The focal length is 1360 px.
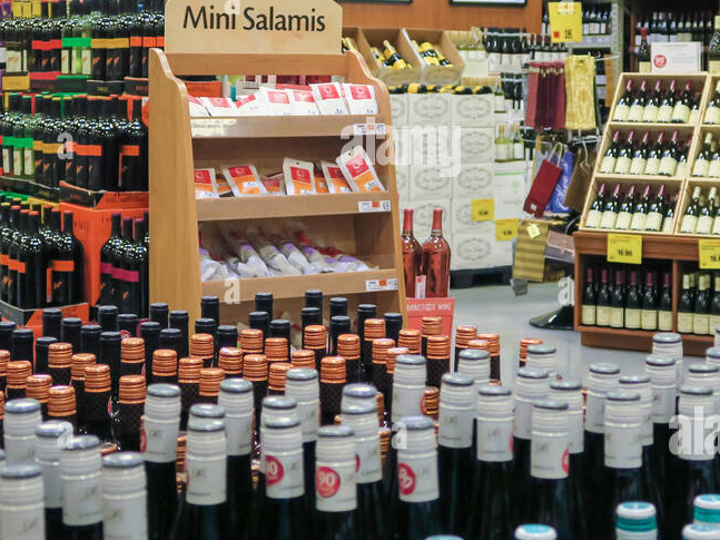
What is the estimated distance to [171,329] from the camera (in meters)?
2.36

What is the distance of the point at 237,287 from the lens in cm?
419

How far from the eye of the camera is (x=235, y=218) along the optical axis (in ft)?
14.6

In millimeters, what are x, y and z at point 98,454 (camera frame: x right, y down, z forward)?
(-276, 195, 1459)

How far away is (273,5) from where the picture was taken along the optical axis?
4588 mm

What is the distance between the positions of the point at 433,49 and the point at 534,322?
2577mm

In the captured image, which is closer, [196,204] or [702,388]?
[702,388]

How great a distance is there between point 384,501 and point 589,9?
11362 mm

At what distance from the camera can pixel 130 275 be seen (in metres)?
4.35

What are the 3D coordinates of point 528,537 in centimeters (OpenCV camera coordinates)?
(17, 27, 141)

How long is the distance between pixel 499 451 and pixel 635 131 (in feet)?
19.3

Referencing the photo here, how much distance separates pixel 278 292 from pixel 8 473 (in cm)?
296

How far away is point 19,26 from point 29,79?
0.29m

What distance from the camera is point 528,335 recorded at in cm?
738

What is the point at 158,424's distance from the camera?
5.41 feet

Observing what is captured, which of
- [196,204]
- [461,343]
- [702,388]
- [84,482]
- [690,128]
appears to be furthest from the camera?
[690,128]

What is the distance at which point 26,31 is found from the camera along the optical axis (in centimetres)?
549

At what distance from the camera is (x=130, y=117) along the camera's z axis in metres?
4.58

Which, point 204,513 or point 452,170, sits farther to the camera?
point 452,170

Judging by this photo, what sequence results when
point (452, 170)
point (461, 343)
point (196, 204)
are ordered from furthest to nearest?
point (452, 170) → point (196, 204) → point (461, 343)

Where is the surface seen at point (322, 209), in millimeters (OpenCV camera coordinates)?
(-123, -196, 4423)

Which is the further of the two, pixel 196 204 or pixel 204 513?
pixel 196 204

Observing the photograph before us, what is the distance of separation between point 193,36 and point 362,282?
0.98 metres
